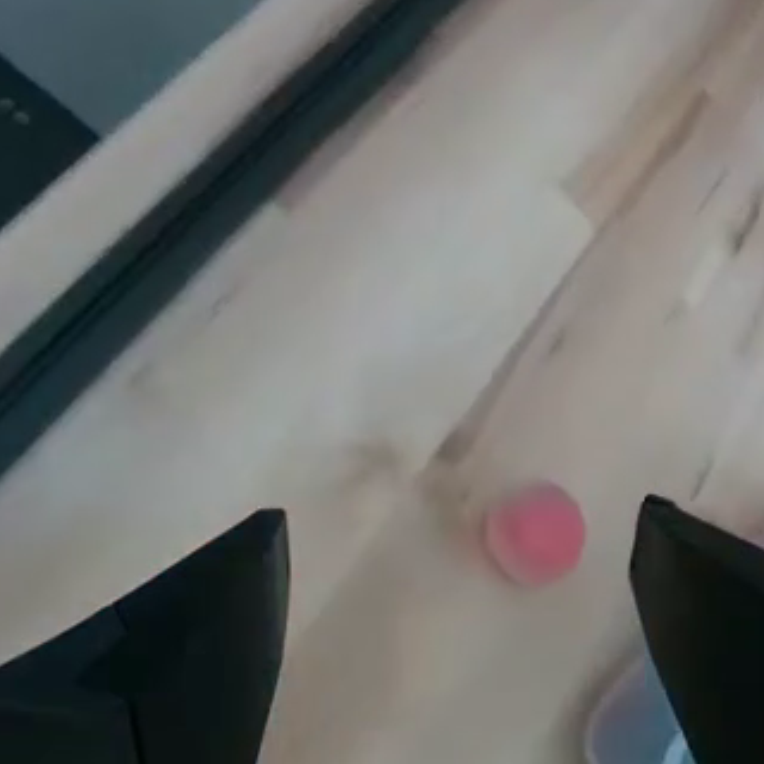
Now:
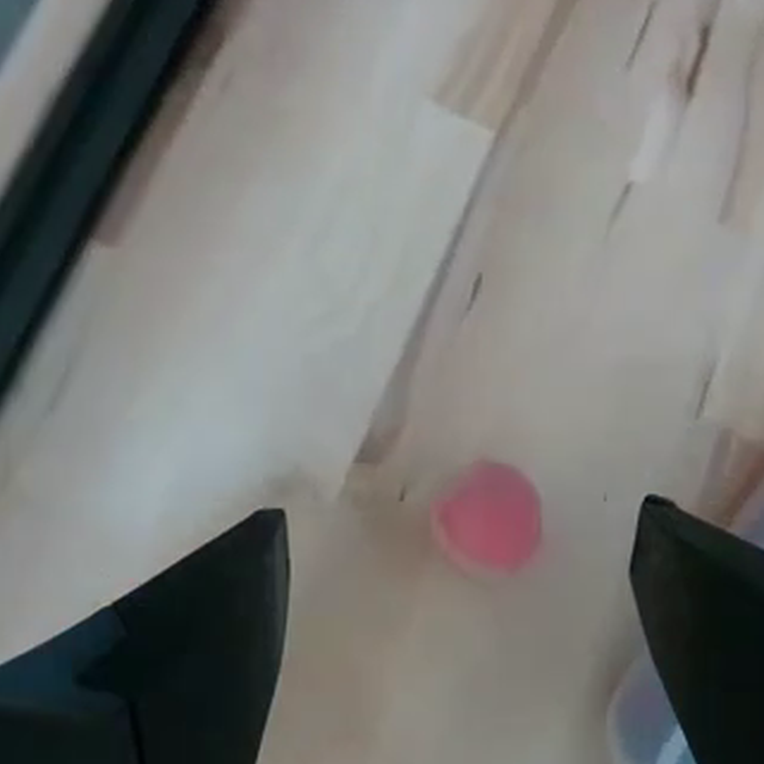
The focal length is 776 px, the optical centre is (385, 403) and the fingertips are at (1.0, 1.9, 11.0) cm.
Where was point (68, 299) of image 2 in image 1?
[236, 243]
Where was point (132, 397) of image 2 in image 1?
[269, 344]
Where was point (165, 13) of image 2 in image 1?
[387, 45]
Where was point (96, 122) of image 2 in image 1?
[311, 109]
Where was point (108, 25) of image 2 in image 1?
[342, 40]
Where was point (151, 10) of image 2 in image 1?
[377, 40]
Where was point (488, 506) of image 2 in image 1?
[542, 521]
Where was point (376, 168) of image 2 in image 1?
[505, 223]
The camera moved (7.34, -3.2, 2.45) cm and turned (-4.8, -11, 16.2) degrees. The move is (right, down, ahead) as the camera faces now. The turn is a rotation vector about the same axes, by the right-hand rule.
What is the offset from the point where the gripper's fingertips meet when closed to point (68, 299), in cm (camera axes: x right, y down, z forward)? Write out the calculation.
In image 1: (236, 243)
Lens distortion: small
Without the rotation = (236, 243) rotated by (4.8, 11, -16.2) degrees = (336, 206)
Parallax in x = 336 − 68 = 268 px
Pixels from centre = 336 − 385 = -49 px
Depth = (focal length × move right − pixels from centre × move ahead) / parallax = (776 × 7.34 − (-49) × 2.45) / 268 = (5695.84 − (-120.05)) / 268 = 5815.89 / 268 = 21.7 cm
Right of the camera = (x − centre x) × depth / focal length = (68 − 385) × 21.7 / 776 = -8.9 cm
Down from the camera = (y − centre y) × depth / focal length = (299 − 403) × 21.7 / 776 = -2.9 cm
Offset = (right, down, depth) − fingertips = (-8.9, -2.9, 21.7) − (1.0, 1.9, 11.0) = (-9.9, -4.8, 10.7) cm
Between the fingers? no
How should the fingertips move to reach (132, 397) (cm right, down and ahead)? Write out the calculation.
In image 1: (269, 344)
Lens distortion: small
Without the rotation = (269, 344) rotated by (4.8, 11, -16.2) degrees = (396, 294)
Parallax in x = 396 − 132 = 264 px
Pixels from centre = 396 − 385 = 11 px
Depth = (focal length × move right − pixels from centre × move ahead) / parallax = (776 × 7.34 − 11 × 2.45) / 264 = (5695.84 − 26.95) / 264 = 5668.89 / 264 = 21.5 cm
Right of the camera = (x − centre x) × depth / focal length = (132 − 385) × 21.5 / 776 = -7.0 cm
Down from the camera = (y − centre y) × depth / focal length = (397 − 403) × 21.5 / 776 = -0.2 cm
Offset = (right, down, depth) − fingertips = (-7.0, -0.2, 21.5) − (1.0, 1.9, 11.0) = (-8.0, -2.1, 10.5) cm
Between the fingers? no
